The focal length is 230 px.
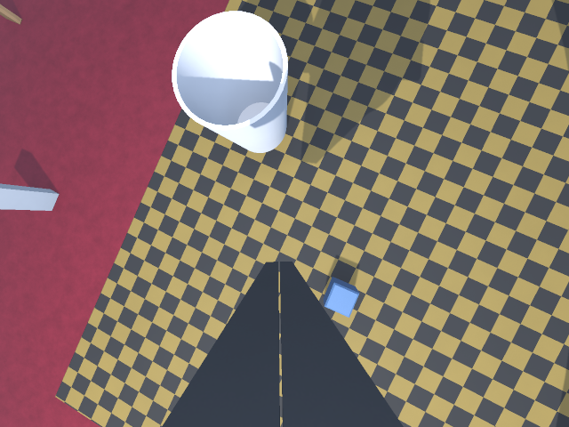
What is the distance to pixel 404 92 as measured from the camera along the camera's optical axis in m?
0.216

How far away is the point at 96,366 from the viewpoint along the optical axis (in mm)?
249

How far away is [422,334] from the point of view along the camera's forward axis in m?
0.210

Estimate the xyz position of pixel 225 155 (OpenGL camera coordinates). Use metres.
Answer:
(-0.060, 0.059, -0.236)

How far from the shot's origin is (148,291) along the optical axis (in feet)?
0.798

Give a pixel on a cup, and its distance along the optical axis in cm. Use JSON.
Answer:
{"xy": [235, 79], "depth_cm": 19.4}

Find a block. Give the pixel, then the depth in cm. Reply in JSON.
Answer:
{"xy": [340, 296], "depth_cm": 19.7}

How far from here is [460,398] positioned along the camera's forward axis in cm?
20.5

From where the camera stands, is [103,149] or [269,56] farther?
[103,149]

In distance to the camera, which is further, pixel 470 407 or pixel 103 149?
pixel 103 149

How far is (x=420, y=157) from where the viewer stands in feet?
0.699

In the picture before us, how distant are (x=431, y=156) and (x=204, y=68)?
0.672ft

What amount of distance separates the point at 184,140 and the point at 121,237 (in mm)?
1198

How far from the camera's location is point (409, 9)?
217 mm

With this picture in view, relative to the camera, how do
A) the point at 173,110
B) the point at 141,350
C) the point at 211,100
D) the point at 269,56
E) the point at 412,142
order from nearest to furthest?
the point at 269,56
the point at 211,100
the point at 412,142
the point at 141,350
the point at 173,110

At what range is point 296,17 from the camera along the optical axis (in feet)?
0.755

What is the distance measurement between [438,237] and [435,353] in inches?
4.08

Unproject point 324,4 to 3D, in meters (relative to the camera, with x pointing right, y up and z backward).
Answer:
(0.040, 0.204, -0.227)

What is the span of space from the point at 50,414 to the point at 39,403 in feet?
0.267
